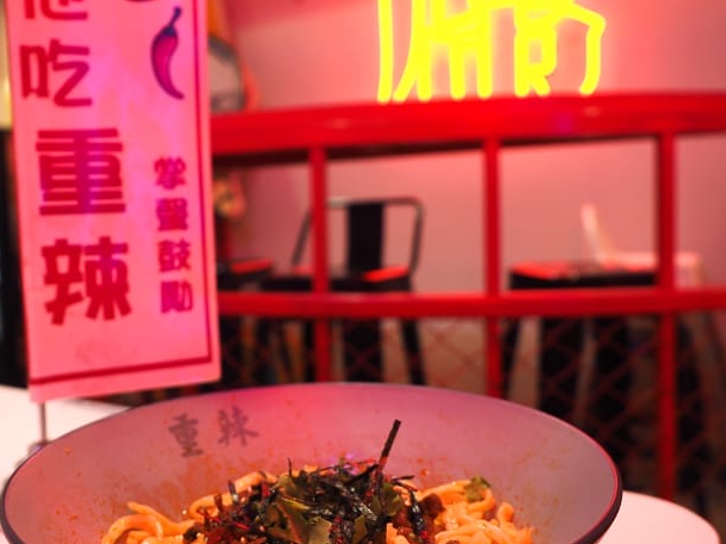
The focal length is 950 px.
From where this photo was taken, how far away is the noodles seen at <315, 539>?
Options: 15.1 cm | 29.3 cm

29.3 cm

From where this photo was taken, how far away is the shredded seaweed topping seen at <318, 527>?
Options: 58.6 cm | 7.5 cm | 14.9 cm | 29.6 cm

29.6 cm

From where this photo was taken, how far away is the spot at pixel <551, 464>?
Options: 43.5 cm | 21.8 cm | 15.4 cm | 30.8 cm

30.8 cm

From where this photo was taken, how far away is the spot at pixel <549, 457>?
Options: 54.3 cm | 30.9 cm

30.9 cm

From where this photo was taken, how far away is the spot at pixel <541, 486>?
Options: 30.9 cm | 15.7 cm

30.9 cm

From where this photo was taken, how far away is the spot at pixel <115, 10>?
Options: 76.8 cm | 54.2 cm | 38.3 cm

38.3 cm

